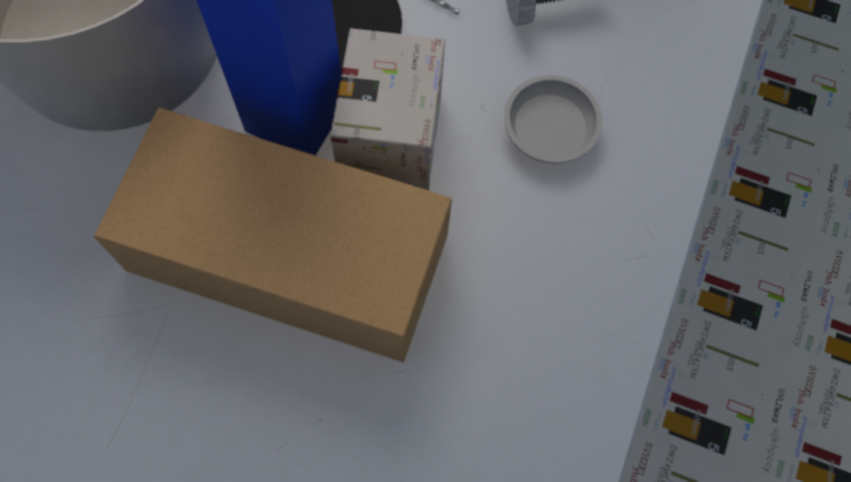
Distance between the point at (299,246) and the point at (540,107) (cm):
19
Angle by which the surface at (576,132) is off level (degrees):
0
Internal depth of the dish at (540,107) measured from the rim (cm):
1
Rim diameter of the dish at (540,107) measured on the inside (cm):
5
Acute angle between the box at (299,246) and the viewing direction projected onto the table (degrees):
75
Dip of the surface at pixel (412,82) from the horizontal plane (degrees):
0
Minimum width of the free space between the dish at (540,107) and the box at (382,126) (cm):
4
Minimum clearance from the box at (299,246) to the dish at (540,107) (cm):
7
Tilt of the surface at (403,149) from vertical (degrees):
1
